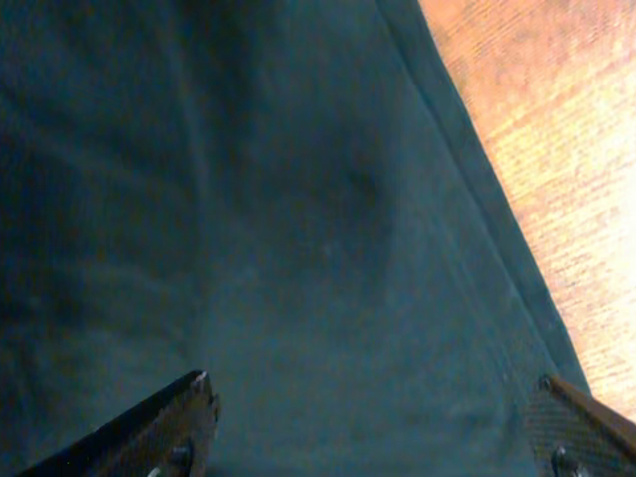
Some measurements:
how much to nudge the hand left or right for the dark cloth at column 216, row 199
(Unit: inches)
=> Left: 3.0 inches.
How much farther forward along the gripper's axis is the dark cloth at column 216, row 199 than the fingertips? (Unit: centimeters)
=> 12.5 centimeters.
